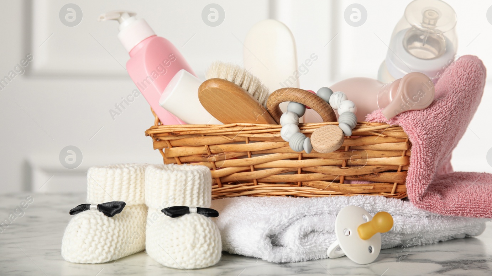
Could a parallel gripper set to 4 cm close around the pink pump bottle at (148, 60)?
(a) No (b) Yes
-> (a)
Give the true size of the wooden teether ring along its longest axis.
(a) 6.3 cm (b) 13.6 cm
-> (a)
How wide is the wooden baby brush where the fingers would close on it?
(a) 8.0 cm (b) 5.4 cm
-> (b)
